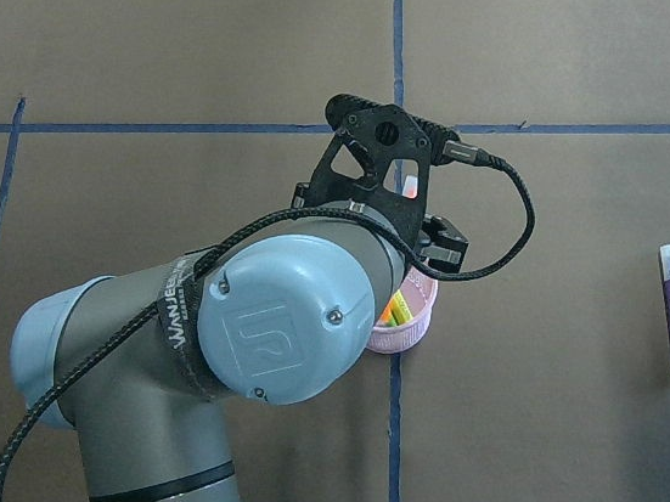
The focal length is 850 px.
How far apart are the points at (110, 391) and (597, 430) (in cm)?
49.5
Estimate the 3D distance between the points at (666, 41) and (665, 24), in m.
0.02
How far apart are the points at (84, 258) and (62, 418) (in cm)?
42.9
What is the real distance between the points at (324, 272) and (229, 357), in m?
0.06
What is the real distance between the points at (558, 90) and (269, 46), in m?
0.32
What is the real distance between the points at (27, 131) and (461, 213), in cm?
46.3
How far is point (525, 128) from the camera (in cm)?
89.8
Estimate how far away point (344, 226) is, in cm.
46.5
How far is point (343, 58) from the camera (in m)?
0.93
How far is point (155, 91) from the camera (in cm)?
91.2
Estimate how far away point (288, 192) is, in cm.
86.9
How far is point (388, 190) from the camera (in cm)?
52.6
